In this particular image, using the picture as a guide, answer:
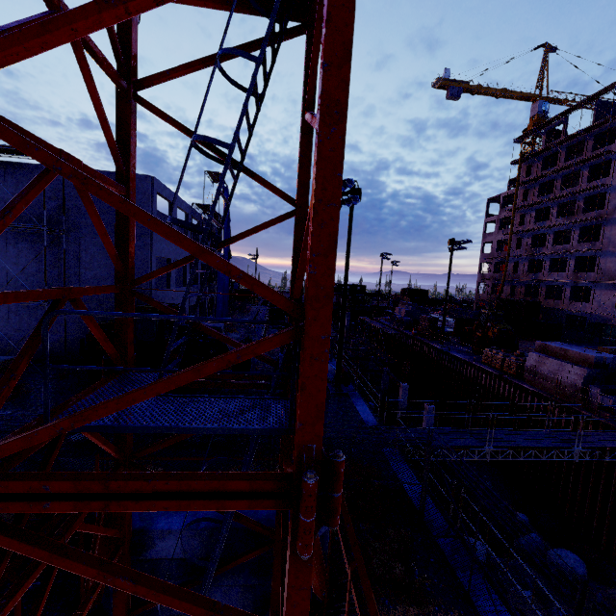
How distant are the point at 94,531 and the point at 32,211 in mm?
21469

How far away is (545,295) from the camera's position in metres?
47.1

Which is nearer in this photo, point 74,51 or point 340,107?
point 340,107

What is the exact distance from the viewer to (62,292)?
113 inches

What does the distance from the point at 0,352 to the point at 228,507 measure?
2457cm

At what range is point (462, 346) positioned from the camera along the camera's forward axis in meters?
33.2

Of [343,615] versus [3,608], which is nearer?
[3,608]

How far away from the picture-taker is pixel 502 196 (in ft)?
188

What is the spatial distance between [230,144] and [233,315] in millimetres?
43824

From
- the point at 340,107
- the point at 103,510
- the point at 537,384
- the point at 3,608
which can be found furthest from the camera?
the point at 537,384

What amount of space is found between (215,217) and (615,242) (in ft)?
157

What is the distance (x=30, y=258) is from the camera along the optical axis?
1831 cm

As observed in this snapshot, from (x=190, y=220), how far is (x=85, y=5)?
27174 mm

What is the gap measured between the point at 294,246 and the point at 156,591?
363 centimetres

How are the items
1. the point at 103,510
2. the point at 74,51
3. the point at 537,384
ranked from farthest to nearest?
the point at 537,384 > the point at 74,51 > the point at 103,510

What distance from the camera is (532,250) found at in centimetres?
4981

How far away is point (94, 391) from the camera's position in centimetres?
352

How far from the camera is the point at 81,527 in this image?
11.3ft

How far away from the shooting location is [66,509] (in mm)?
2043

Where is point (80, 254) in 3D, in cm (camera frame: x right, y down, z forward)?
(-1373, -322, 1858)

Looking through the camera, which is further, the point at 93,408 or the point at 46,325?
the point at 46,325

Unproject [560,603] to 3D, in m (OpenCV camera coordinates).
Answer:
(16.61, 19.46, 20.25)

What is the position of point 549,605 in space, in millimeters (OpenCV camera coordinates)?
(9651, 11924, 12328)
